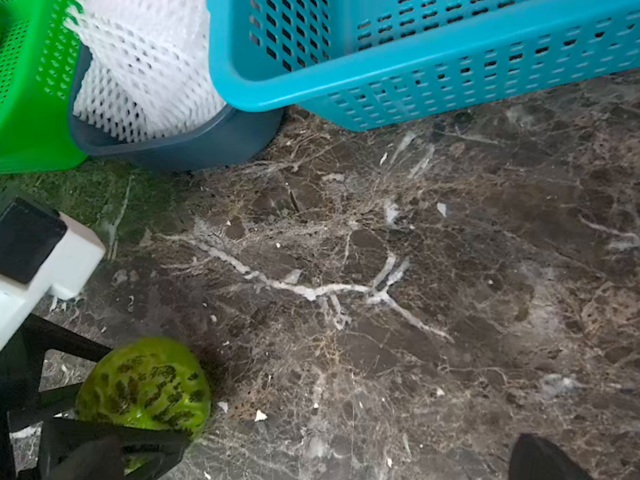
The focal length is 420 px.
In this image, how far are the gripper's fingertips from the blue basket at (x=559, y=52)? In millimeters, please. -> 199 millimetres
